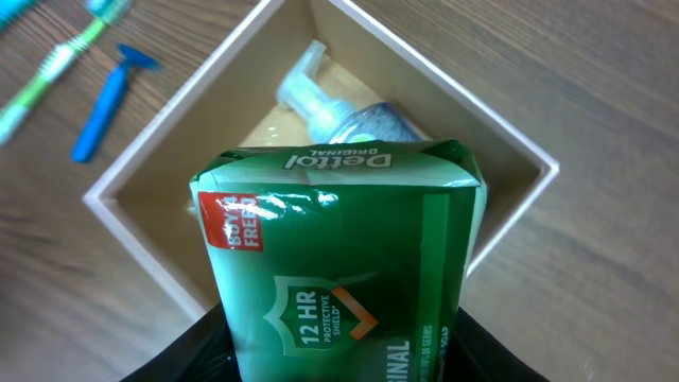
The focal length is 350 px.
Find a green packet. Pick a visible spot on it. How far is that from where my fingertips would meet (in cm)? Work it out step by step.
Where the fingertips would meet: at (335, 316), depth ≈ 9.5 cm
Green packet: at (340, 277), depth ≈ 6.4 cm
Forward = object depth − fingertip depth = 6.4 − 9.5 = -3.1 cm
Right of the fingertips ≈ 0.1 cm
Down from the fingertips ≈ -1.9 cm
Total distance = √(forward² + right² + down²) = √((-3.1)² + 0.1² + (-1.9)²) = 3.6 cm
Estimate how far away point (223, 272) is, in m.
0.07
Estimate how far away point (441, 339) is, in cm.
6.8
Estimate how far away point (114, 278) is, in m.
0.30
